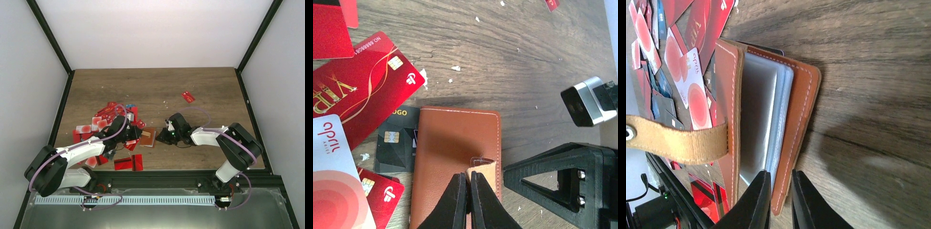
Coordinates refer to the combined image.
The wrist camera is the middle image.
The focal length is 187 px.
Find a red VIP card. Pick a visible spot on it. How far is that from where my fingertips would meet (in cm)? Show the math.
Where the fingertips would meet: pixel (468, 184), depth ≈ 9.5 cm
Red VIP card: pixel (361, 93), depth ≈ 13.7 cm
Ahead = object depth − fingertip depth = 13.7 − 9.5 = 4.2 cm
Right of the fingertips ≈ -7.9 cm
Down from the fingertips ≈ -5.2 cm
Distance = √(ahead² + right² + down²) = √(4.2² + (-7.9)² + (-5.2)²) = 10.3 cm
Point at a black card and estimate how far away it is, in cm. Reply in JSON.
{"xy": [395, 143], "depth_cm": 14.7}
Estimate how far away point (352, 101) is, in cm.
13.2
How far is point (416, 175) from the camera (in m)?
0.142
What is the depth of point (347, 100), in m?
0.131
